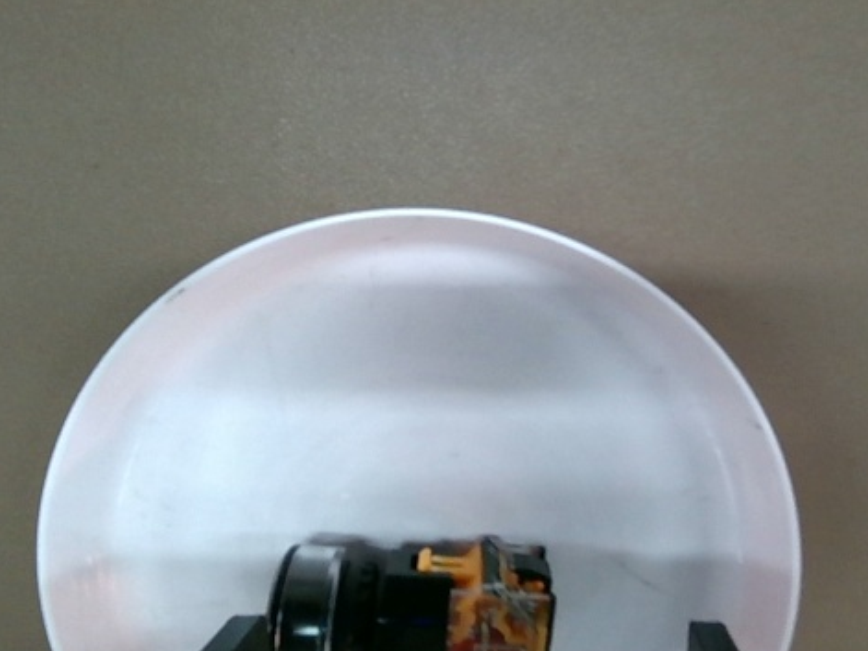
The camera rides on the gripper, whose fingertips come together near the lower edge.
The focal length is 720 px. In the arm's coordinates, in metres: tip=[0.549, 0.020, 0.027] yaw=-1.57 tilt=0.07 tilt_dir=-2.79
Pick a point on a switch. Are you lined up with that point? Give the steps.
Switch: at (470, 635)
Where the gripper would land: (485, 633)
Offset right in the image ≈ -0.003 m
Offset up in the image ≈ 0.000 m
Image right, in the arm's axes = (cos(yaw), sin(yaw)) = (cos(-1.57), sin(-1.57)) = (0.001, -1.000)
Image up, in the arm's axes = (-sin(yaw), cos(yaw)) = (1.000, 0.001)
Move = offset right · image right + offset up · image up = -0.003 · (0.001, -1.000) + 0.000 · (1.000, 0.001) = (0.000, 0.003) m
Target = tip + move = (0.549, 0.020) + (0.000, 0.003) = (0.549, 0.023) m
Distance to move = √(0.000² + 0.003²) = 0.003 m
Lined up (within 0.02 m)? 0.003 < 0.02, so yes
